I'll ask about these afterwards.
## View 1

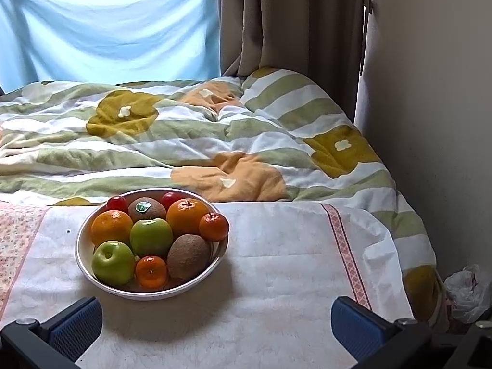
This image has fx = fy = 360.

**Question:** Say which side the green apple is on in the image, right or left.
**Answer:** Left.

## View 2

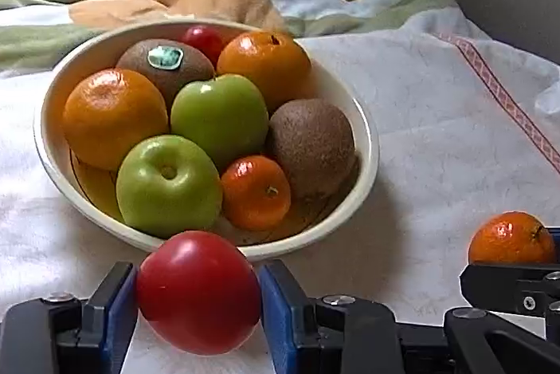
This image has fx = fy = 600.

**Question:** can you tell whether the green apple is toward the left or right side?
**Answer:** Left.

